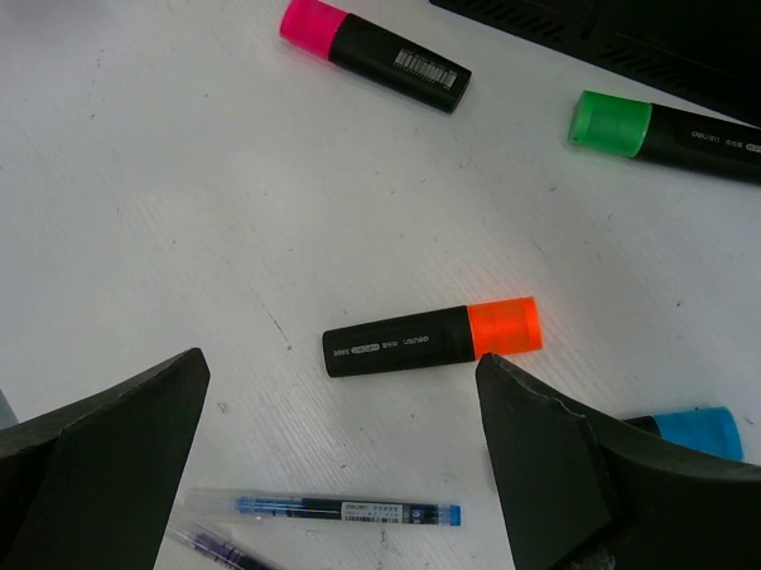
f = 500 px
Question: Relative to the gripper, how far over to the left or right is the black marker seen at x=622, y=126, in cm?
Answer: right: 13 cm

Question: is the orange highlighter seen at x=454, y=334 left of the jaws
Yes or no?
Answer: no

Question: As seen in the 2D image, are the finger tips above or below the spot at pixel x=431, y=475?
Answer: above

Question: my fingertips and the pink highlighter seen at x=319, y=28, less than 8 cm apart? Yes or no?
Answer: no

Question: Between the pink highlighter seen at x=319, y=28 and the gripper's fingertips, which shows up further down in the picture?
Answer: the gripper's fingertips

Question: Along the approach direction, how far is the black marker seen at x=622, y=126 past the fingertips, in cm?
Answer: ~13 cm

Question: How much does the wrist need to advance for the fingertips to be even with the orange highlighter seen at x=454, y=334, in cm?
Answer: ~6 cm

